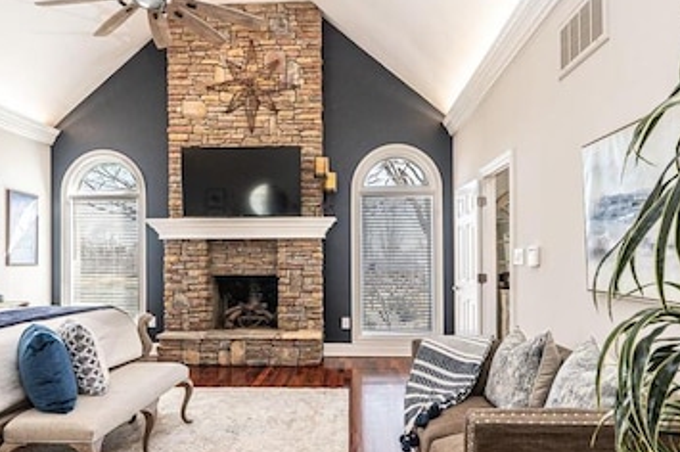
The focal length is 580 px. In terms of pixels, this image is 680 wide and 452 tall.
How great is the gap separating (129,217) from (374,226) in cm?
306

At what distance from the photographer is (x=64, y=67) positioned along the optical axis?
6444 millimetres

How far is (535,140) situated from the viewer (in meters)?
3.80

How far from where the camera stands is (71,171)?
7221mm

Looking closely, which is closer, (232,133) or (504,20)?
(504,20)

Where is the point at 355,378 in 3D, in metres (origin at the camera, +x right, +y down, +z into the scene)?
(0.14, 1.47, 5.52)

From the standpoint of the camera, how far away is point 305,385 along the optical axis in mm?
5223

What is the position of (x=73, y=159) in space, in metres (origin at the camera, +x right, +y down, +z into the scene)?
(-3.32, -0.81, 7.22)

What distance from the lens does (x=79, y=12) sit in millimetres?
5757

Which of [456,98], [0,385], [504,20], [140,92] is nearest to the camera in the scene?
[0,385]

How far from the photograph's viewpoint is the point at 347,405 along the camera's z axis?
4553mm

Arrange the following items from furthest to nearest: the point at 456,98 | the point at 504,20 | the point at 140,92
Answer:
1. the point at 140,92
2. the point at 456,98
3. the point at 504,20

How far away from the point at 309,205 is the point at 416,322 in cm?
190

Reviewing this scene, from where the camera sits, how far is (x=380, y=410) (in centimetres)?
443

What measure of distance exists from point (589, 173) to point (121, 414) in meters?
2.59

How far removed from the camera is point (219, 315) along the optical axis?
22.8ft

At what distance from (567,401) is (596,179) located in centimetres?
115

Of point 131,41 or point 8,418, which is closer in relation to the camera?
point 8,418

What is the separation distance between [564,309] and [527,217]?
2.84 ft

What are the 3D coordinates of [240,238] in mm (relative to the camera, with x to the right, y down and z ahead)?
(-1157, 154, 6697)

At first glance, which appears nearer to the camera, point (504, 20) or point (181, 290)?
point (504, 20)

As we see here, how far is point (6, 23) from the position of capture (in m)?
5.33

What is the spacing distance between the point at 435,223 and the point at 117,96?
13.8ft
